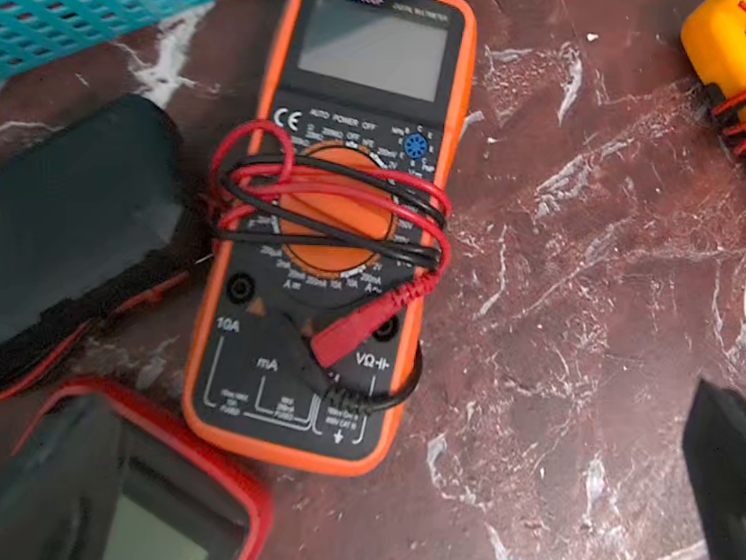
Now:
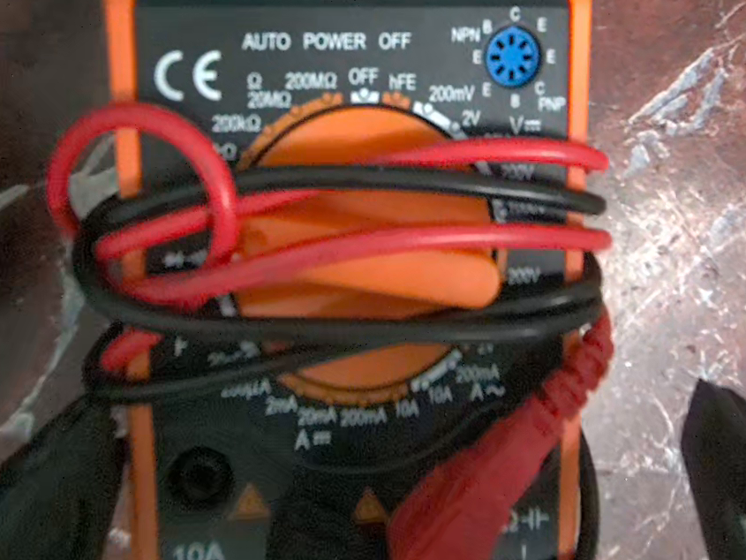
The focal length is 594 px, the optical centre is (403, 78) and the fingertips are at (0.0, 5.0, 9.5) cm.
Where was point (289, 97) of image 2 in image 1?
[322, 137]
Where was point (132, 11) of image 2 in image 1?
[274, 90]
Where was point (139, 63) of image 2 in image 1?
[270, 109]
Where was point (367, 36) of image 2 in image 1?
[358, 121]
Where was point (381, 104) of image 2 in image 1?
[357, 149]
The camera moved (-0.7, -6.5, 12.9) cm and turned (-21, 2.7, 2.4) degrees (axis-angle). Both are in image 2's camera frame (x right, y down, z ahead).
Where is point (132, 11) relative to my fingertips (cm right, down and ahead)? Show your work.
Same point in image 1: (274, 90)
Lens distortion: small
Without the rotation = (274, 90) rotated by (21, -2.7, -2.4) degrees = (231, -131)
Parallax in y = -131 - 11 = -142 px
Pixels from centre = -131 - 78 = -209 px
Depth = (focal length * move down - pixels from centre * move ahead) / parallax = (594 * (-6.5) - (-209) * 12.9) / (-142) = (-3861 - (-2696.1)) / (-142) = -1164.9 / (-142) = 8.2 cm
Right of the camera = (x - centre x) * depth / focal length = (132 - 403) * 8.2 / 594 = -3.7 cm
Down from the camera = (y - centre y) * depth / focal length = (11 - 78) * 8.2 / 594 = -0.9 cm
Offset = (right, down, depth) - fingertips = (-3.7, -0.9, 8.2) - (0.0, 5.0, 9.5) = (-3.7, -5.9, -1.3) cm
Would closing now pinch that exact spot? no
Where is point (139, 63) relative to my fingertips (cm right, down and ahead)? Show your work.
Same point in image 1: (270, 109)
Lens distortion: small
Without the rotation = (270, 109) rotated by (21, -2.7, -2.4) degrees = (229, -109)
Parallax in y = -109 - 63 = -172 px
Pixels from centre = -109 - 78 = -187 px
Depth = (focal length * move down - pixels from centre * move ahead) / parallax = (594 * (-6.5) - (-187) * 12.9) / (-172) = (-3861 - (-2412.3)) / (-172) = -1448.7 / (-172) = 8.4 cm
Right of the camera = (x - centre x) * depth / focal length = (139 - 403) * 8.4 / 594 = -3.7 cm
Down from the camera = (y - centre y) * depth / focal length = (63 - 78) * 8.4 / 594 = -0.2 cm
Offset = (right, down, depth) - fingertips = (-3.7, -0.2, 8.4) - (0.0, 5.0, 9.5) = (-3.7, -5.2, -1.1) cm
Would closing now pinch that exact spot? no
